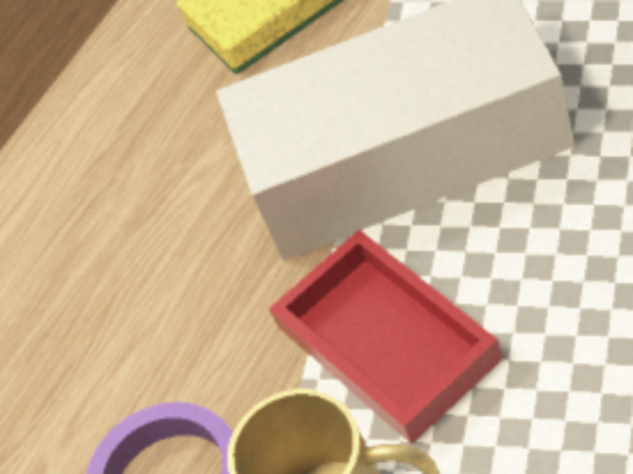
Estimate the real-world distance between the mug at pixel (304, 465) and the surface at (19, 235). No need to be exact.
301 mm

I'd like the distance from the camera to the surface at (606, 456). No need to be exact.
940 mm

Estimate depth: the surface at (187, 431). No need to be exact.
1018 mm

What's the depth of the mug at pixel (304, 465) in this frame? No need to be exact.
976 mm

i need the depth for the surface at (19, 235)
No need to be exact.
1154 mm

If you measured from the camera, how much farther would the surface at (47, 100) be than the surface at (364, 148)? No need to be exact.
203 mm

